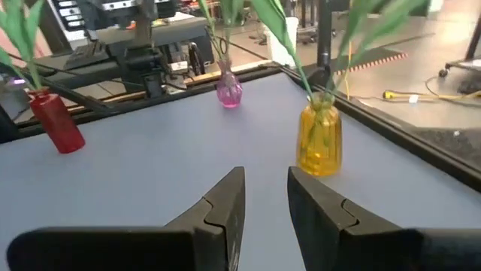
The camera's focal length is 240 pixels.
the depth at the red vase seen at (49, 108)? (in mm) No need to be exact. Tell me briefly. Somewhere near 459 millimeters.
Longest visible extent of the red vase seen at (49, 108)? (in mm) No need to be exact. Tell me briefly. Approximately 131 millimeters.
